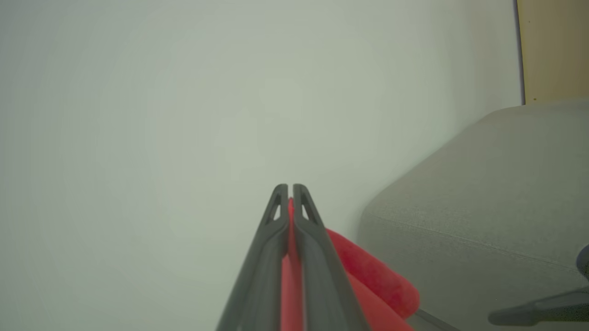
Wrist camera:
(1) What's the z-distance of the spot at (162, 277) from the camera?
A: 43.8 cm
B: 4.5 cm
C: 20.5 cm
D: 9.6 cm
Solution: A
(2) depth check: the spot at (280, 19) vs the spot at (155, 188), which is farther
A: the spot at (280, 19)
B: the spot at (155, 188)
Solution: A
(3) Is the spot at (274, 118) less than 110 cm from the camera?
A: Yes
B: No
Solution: A
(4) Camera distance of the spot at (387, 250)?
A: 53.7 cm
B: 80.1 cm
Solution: A
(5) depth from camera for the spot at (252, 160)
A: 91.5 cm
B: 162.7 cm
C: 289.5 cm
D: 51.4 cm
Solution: D
